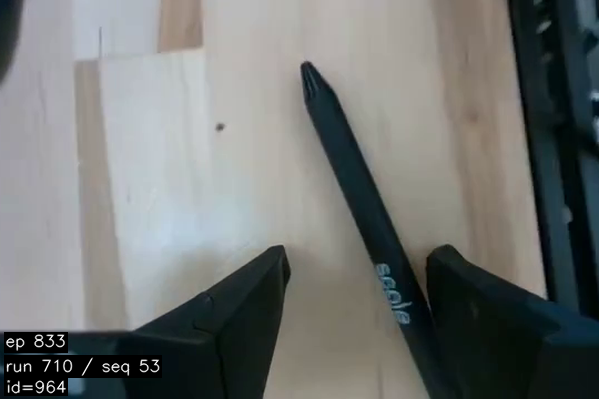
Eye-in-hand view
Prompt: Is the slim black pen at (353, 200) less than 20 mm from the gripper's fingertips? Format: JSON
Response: {"value": false}

